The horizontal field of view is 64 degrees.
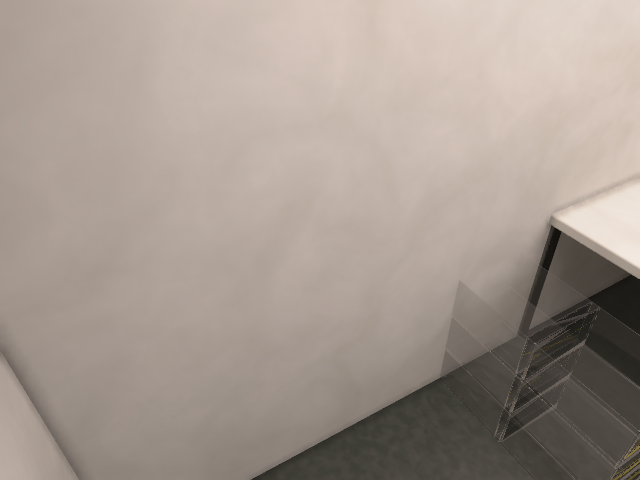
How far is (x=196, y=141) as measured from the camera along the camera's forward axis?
1120 mm

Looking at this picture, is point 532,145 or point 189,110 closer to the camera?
point 189,110

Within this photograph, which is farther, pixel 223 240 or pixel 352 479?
pixel 352 479

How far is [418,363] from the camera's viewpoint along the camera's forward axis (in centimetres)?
217.3

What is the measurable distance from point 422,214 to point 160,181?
86.6 centimetres

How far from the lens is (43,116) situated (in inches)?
37.02

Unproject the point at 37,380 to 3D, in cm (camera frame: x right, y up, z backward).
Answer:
(-69.0, -34.3, -124.2)

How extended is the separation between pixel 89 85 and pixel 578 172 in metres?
1.793

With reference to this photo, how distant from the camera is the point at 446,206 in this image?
169.3 cm

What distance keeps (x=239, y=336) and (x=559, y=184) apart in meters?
1.358

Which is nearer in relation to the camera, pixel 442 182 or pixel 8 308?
pixel 8 308

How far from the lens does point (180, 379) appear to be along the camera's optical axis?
4.893 feet

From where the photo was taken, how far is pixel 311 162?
51.61 inches

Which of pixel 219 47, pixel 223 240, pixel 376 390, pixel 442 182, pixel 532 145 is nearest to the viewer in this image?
pixel 219 47

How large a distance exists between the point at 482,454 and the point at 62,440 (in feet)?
5.065

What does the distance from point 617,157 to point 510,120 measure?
0.779 meters

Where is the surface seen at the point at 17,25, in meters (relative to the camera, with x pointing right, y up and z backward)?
(-0.505, 0.358, -0.848)

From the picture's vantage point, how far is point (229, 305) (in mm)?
1433

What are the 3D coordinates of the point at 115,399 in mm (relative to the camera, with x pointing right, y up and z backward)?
(-565, -441, -1404)

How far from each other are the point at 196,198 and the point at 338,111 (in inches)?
16.17

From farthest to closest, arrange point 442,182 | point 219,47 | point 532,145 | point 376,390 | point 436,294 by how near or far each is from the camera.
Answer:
point 376,390 > point 436,294 > point 532,145 > point 442,182 > point 219,47

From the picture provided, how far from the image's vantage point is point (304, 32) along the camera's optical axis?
1.112 meters

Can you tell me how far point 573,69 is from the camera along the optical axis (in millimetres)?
1648
